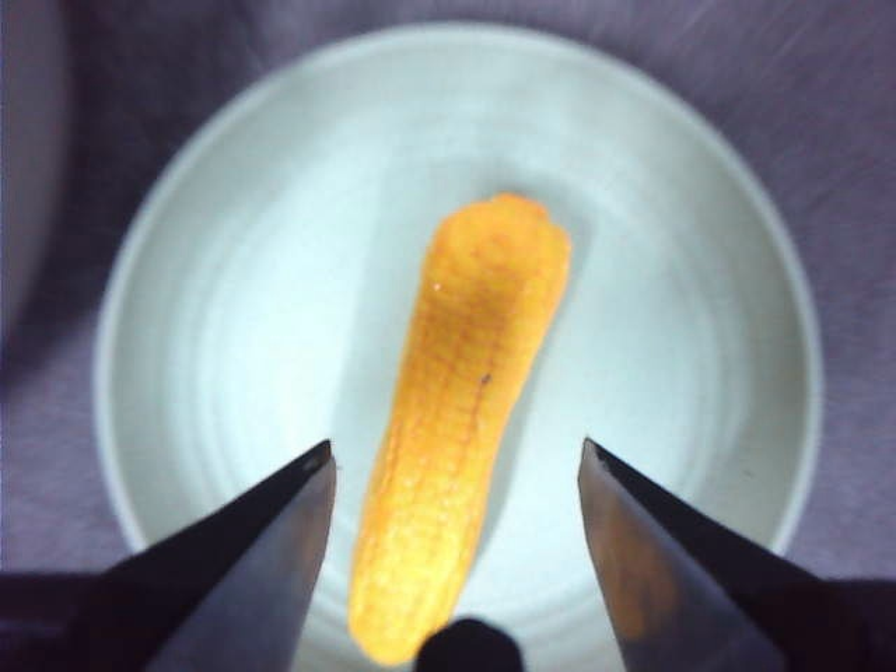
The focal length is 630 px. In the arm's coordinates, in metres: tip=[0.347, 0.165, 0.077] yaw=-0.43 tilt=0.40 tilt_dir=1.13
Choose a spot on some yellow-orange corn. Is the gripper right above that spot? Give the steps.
Yellow-orange corn: pixel (493, 279)
Going straight down, the gripper lands at: (457, 436)
Gap right in the image ≈ 0.009 m
Gap up in the image ≈ 0.040 m
Image right, in the arm's axes = (cos(yaw), sin(yaw)) = (cos(-0.43), sin(-0.43)) = (0.909, -0.417)
Image up, in the arm's axes = (-sin(yaw), cos(yaw)) = (0.417, 0.909)
Move = gap right × image right + gap up × image up = 0.009 × (0.909, -0.417) + 0.040 × (0.417, 0.909) = (0.025, 0.033) m
New position = tip + move = (0.347, 0.165) + (0.025, 0.033) = (0.372, 0.198) m
Distance to move = √(0.025² + 0.033²) = 0.041 m
Lined up (within 0.02 m)? 0.041 ≥ 0.02, so no
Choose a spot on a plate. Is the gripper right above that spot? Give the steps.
Plate: pixel (256, 311)
Going straight down, the gripper lands at: (457, 436)
Gap right in the image ≈ -0.063 m
Gap up in the image ≈ 0.034 m
Image right, in the arm's axes = (cos(yaw), sin(yaw)) = (cos(-0.43), sin(-0.43)) = (0.909, -0.417)
Image up, in the arm's axes = (-sin(yaw), cos(yaw)) = (0.417, 0.909)
Move = gap right × image right + gap up × image up = -0.063 × (0.909, -0.417) + 0.034 × (0.417, 0.909) = (-0.043, 0.057) m
New position = tip + move = (0.347, 0.165) + (-0.043, 0.057) = (0.304, 0.222) m
Distance to move = √((-0.043)² + 0.057²) = 0.071 m
Lined up (within 0.02 m)? 0.071 ≥ 0.02, so no
